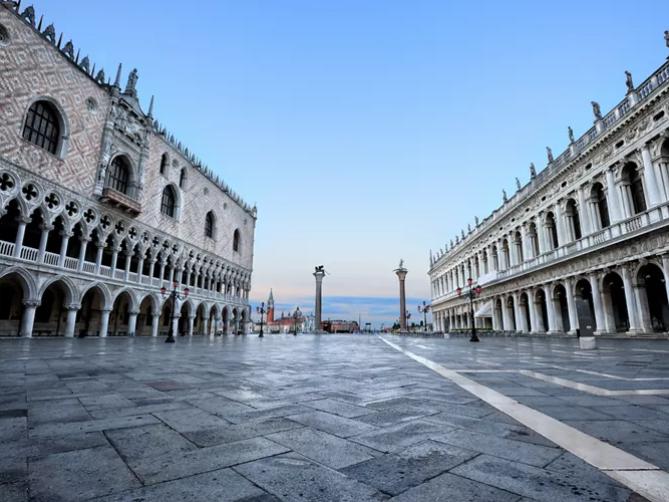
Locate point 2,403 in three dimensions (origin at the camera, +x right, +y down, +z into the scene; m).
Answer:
(-3.04, 1.40, 3.58)

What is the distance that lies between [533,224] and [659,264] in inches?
518

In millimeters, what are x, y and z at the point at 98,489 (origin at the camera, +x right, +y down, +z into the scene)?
(-1007, 1027, 1640)

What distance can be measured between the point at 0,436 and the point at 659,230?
21.7 metres

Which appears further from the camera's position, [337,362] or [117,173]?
[117,173]

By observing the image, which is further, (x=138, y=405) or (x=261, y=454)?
(x=138, y=405)

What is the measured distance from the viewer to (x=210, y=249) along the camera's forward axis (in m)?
41.2

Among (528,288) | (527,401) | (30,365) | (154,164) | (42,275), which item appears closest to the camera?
(527,401)

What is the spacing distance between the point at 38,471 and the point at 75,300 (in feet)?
91.5

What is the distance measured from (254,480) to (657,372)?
6502mm

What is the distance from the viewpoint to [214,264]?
41.9 metres

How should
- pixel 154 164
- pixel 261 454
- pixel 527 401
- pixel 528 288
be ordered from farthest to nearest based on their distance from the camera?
pixel 154 164, pixel 528 288, pixel 527 401, pixel 261 454

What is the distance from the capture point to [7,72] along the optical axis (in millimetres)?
20983

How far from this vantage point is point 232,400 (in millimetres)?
3718

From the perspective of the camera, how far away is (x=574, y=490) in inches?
58.5

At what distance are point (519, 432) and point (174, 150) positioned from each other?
3913cm

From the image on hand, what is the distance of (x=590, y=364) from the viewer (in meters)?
6.71

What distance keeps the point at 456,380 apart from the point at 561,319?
952 inches

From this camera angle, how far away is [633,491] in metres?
1.43

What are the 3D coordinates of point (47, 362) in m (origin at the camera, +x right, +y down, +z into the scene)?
(-5.59, 2.19, 7.55)

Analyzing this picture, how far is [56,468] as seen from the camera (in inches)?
75.7

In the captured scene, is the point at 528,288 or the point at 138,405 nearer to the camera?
the point at 138,405

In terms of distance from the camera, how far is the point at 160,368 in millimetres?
6709
